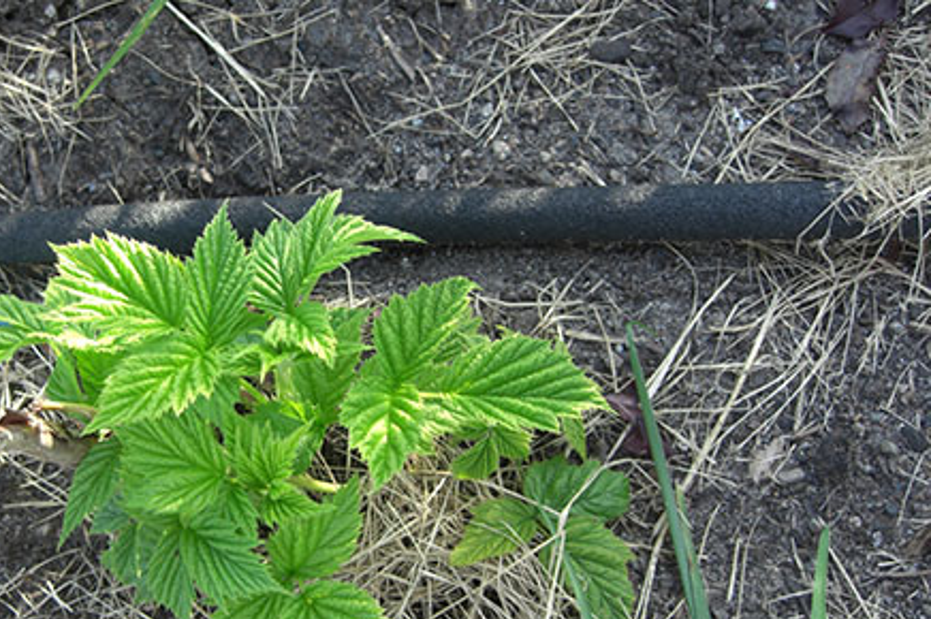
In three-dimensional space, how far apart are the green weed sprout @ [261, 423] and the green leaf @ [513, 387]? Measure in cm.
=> 9.4 centimetres.
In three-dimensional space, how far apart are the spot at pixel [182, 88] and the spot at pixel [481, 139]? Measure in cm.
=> 14.5 centimetres.
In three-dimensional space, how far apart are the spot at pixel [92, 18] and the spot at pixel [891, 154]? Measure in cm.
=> 37.9 centimetres.
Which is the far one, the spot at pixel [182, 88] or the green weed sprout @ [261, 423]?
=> The spot at pixel [182, 88].
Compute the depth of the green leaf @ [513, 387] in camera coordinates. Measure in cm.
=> 47.0 centimetres.
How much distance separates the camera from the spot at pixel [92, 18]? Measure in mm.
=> 639 millimetres.
